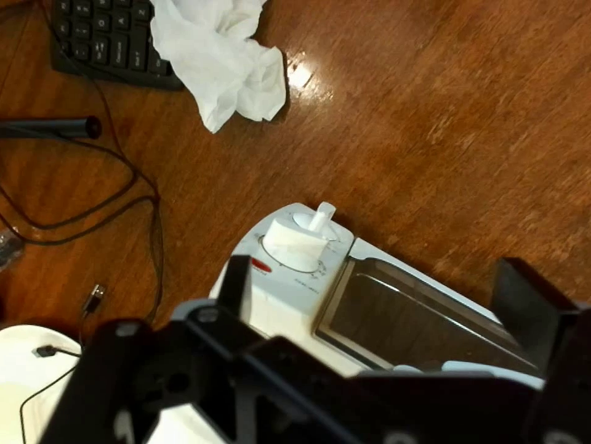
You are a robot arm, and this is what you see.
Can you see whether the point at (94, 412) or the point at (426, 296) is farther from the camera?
The point at (426, 296)

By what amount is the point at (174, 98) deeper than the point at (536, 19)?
8.6 cm

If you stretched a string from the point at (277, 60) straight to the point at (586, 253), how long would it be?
30.7 cm

